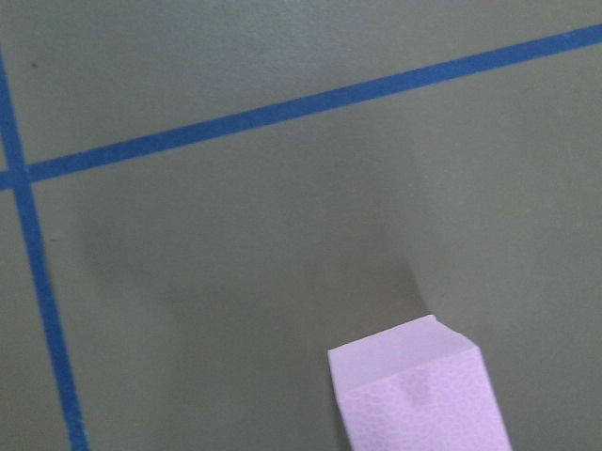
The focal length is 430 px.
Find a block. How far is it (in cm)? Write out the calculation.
Pixel: (412, 385)
Opposite edges: (345, 423), (487, 377)
Size in pixels = sqrt((487 - 345)^2 + (423 - 377)^2) = 149 px
Physical size ≈ 6.4 cm
Distance from the camera = focal length * physical size / size in pixels = 430 * 6.4 / 149 = 18.5 cm
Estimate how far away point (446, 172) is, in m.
0.242
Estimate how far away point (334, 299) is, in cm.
24.2
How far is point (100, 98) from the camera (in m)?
0.236
